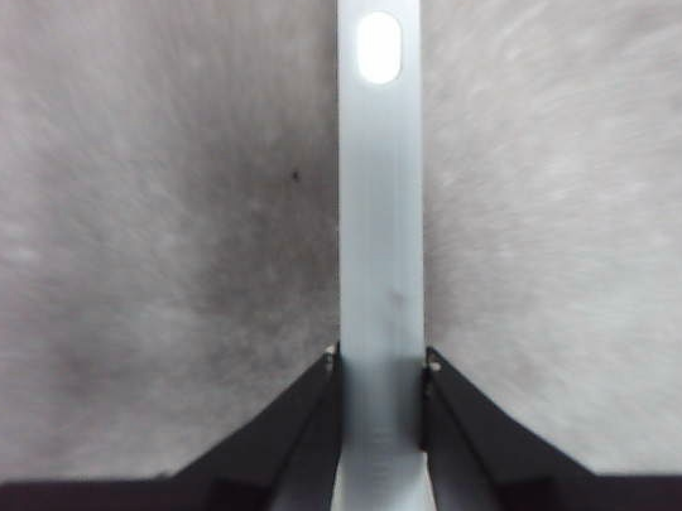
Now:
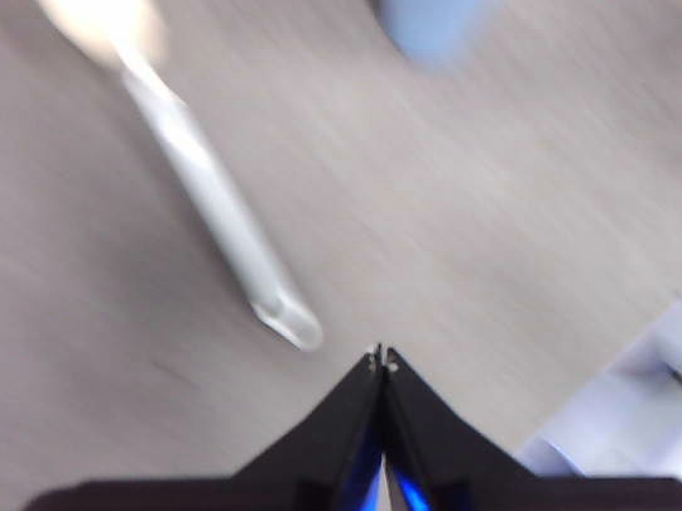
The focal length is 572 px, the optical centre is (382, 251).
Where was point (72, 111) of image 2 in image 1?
[180, 43]
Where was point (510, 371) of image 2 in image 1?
out of view
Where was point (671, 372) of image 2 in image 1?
out of view
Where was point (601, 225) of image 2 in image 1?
out of view
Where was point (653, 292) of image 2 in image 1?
out of view
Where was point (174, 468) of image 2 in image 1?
out of view
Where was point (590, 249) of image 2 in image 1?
out of view
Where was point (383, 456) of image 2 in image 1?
on the gripper
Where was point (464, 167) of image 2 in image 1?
out of view
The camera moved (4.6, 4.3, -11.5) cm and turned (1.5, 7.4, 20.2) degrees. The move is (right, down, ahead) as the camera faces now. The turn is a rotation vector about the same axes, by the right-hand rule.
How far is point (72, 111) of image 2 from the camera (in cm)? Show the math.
Match in image 1: (180, 43)
Lens distortion: small
Corrected for the turn = (180, 43) rotated by (-1.5, -7.4, -20.2) degrees = (34, 147)
Disparity in x = 34 - 72 = -38 px
Pixels from centre = 34 - 382 = -348 px
Depth = (focal length × move right - pixels from centre × move ahead) / disparity = (572 × 4.6 - (-348) × (-11.5)) / (-38) = (2631.2 - 4002) / (-38) = -1370.8 / (-38) = 36.1 cm
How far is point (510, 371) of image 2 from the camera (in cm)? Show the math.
Match in image 1: out of view, so can't triangulate
Depth by eye ≈ 33.5 cm
